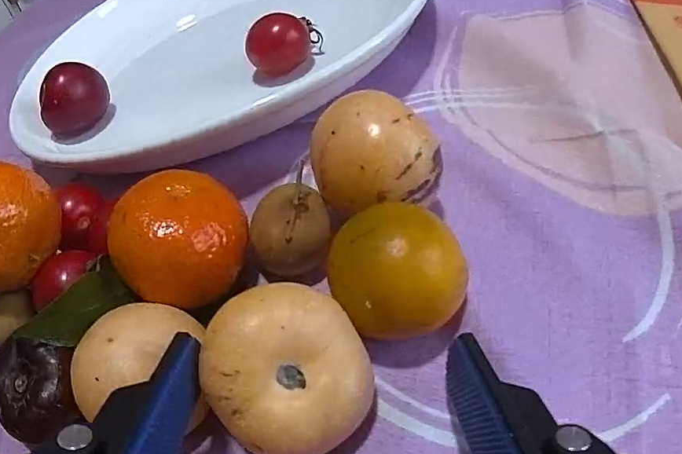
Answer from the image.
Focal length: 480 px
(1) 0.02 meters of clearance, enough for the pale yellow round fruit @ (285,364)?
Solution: no
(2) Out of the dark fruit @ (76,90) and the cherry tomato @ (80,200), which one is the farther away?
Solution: the dark fruit
